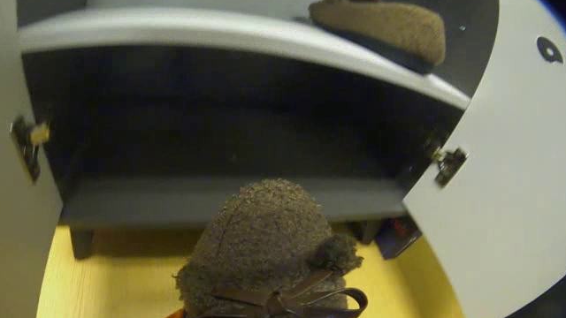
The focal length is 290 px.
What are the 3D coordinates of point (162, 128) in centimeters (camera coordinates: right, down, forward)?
(-17.0, -5.4, 37.8)

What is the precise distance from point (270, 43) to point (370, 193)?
0.903ft

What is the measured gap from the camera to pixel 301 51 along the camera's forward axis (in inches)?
9.18

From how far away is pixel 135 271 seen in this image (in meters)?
0.290

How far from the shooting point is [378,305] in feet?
1.225

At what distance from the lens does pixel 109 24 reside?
169 millimetres

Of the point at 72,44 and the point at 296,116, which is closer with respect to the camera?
the point at 72,44

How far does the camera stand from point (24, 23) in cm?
14.2

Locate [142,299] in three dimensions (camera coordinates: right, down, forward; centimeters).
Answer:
(-15.6, 18.8, 26.1)

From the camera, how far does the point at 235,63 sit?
464 millimetres

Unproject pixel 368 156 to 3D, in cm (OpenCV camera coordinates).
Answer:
(15.1, -0.8, 48.3)

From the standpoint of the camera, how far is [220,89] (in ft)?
1.609

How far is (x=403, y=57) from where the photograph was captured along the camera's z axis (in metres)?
0.282

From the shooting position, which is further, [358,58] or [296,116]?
[296,116]

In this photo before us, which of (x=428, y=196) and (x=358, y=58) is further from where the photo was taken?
(x=428, y=196)

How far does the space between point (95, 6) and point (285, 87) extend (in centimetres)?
36.3

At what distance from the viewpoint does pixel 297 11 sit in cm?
43.3

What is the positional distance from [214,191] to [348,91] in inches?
14.49

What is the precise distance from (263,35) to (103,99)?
0.342 m

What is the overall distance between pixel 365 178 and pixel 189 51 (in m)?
0.361

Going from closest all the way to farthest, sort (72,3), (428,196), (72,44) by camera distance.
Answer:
(72,44) < (72,3) < (428,196)

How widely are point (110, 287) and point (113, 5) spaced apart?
0.466m

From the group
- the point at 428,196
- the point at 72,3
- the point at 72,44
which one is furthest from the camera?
the point at 428,196
